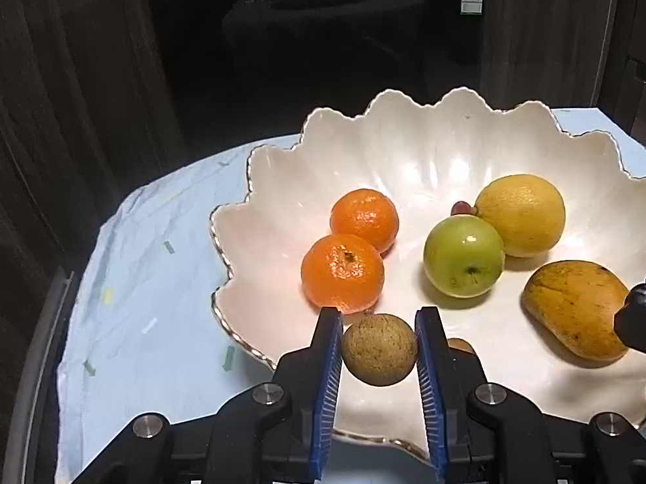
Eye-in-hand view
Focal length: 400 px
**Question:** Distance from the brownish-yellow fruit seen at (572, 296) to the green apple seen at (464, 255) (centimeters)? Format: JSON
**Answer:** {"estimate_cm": 6}

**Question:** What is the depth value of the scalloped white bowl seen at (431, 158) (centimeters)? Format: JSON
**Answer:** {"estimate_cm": 32}

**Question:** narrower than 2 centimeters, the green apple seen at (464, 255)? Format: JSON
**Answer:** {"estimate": false}

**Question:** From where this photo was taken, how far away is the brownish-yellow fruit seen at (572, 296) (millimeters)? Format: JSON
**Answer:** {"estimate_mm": 196}

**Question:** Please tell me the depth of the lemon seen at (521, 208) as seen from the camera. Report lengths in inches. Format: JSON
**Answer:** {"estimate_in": 9}

